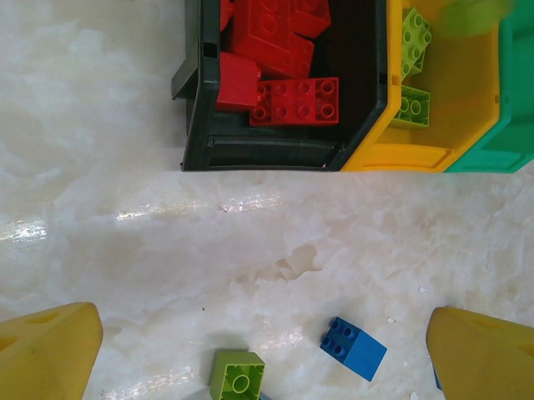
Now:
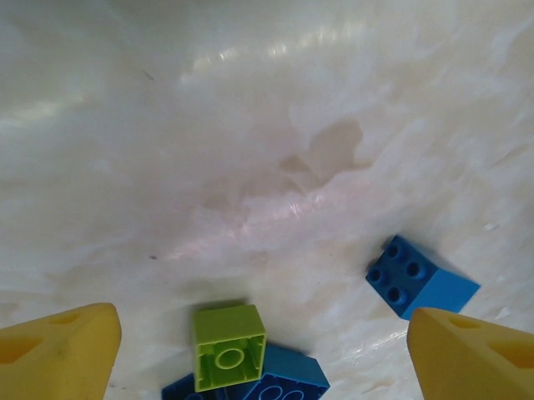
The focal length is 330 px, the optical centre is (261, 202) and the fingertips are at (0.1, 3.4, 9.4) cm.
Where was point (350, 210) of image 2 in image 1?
[311, 295]
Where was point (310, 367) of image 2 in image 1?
out of view
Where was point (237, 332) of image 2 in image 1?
[248, 361]
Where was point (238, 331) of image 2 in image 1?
[249, 360]
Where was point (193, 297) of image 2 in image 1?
[218, 343]
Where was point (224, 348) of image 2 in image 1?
[239, 374]
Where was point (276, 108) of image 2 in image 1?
[277, 233]
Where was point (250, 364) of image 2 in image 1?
[251, 393]
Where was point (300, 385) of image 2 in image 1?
out of view
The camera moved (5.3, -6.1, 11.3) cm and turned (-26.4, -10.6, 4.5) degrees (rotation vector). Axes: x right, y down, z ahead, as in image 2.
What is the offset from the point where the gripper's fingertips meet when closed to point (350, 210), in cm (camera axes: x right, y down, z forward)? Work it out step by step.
Match in image 1: (311, 295)
Lens distortion: small
Corrected for the turn = (311, 295) rotated by (26.4, 10.6, -4.5) degrees = (377, 133)
Parallax in y = 133 - 210 = -77 px
Pixels from centre = 133 - 202 = -69 px
Depth = (focal length * move down - pixels from centre * move ahead) / parallax = (330 * (-6.1) - (-69) * 11.3) / (-77) = (-2013 - (-779.7)) / (-77) = -1233.3 / (-77) = 16.0 cm
Right of the camera = (x - centre x) * depth / focal length = (350 - 261) * 16.0 / 330 = 4.3 cm
Down from the camera = (y - centre y) * depth / focal length = (210 - 202) * 16.0 / 330 = 0.4 cm
From the fingertips = (right, down, depth) - fingertips = (4.3, 0.4, 16.0) - (0.1, 3.4, 9.4) = (4.2, -3.0, 6.6) cm
Would closing now pinch that exact spot? no
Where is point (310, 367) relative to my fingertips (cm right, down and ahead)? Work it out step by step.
Match in image 1: out of view, so can't triangulate
Depth ~ 18.7 cm
Right of the camera = (x - centre x) * depth / focal length = (310 - 261) * 18.7 / 330 = 2.8 cm
Down from the camera = (y - centre y) * depth / focal length = (367 - 202) * 18.7 / 330 = 9.3 cm
From the fingertips = (right, down, depth) - fingertips = (2.8, 9.3, 18.7) - (0.1, 3.4, 9.4) = (2.7, 5.9, 9.3) cm
Would closing now pinch that exact spot? no
